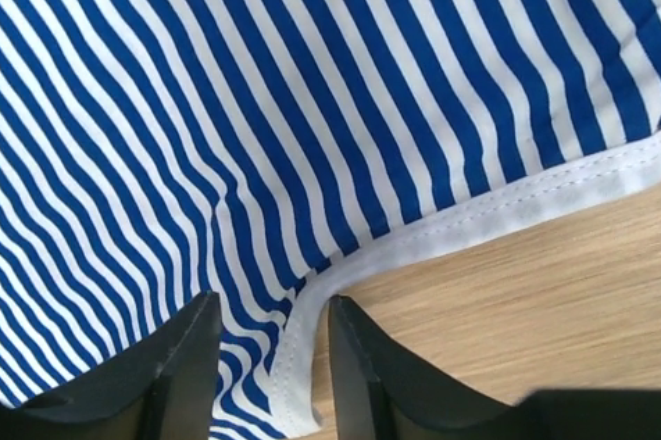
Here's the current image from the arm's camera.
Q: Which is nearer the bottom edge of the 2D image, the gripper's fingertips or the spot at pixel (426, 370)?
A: the spot at pixel (426, 370)
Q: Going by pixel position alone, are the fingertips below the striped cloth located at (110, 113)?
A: yes
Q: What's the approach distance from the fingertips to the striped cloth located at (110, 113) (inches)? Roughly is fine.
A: 2
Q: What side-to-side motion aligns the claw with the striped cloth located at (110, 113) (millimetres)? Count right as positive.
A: -48
